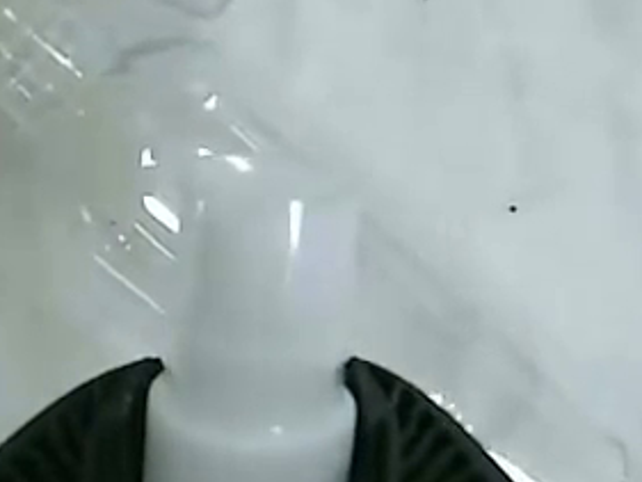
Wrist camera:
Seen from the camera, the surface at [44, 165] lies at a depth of 168 mm.
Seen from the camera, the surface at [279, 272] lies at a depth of 123 mm.
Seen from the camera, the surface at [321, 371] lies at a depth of 126 mm.
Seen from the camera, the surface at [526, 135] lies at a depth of 175 mm.
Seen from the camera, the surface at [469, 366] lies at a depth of 180 mm.
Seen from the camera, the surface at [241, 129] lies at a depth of 170 mm.
